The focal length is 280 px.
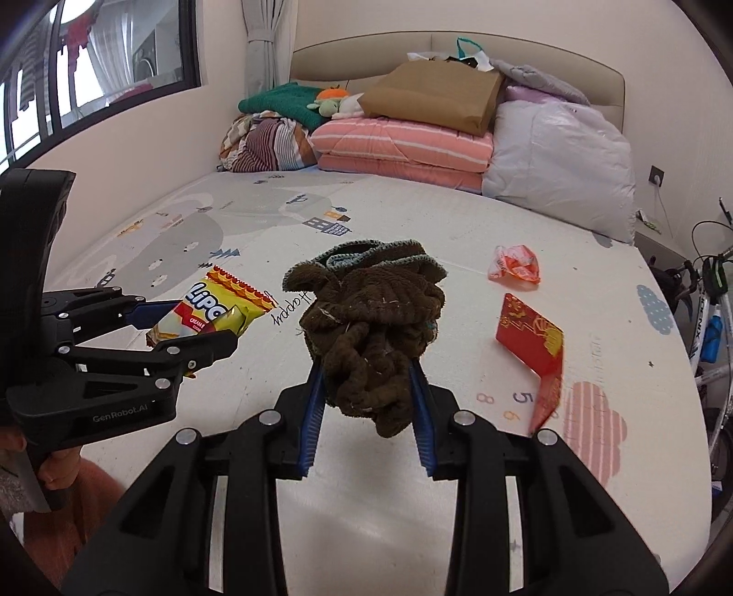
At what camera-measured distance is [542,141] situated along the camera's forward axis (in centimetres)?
54.8

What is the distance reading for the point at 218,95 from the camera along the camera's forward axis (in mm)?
981

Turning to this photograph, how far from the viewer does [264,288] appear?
16.62 inches

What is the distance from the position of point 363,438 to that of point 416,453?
5.4cm

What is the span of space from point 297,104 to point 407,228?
824mm

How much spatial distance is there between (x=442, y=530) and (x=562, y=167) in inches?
30.98

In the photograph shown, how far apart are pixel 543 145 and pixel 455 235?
38.6cm

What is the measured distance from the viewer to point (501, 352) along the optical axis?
329 millimetres

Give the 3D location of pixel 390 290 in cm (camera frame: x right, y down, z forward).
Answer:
(1.1, -0.2, 12.9)

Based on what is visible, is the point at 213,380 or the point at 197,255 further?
the point at 197,255

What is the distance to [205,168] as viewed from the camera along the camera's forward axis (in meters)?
1.112

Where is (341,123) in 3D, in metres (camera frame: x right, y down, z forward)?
(-0.085, -0.580, 0.827)

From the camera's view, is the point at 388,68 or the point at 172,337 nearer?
the point at 172,337

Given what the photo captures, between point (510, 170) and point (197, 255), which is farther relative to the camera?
point (510, 170)

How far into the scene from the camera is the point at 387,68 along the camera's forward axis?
1.008 meters

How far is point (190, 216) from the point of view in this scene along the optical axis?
0.719 m

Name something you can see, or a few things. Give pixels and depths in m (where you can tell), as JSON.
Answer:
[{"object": "bunched brown cloth", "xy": [371, 330]}, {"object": "bent red envelope", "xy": [533, 344], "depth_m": 0.278}, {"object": "crumpled pink wrapper", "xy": [515, 268], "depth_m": 0.404}]

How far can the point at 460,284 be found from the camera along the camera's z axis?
1.414 feet
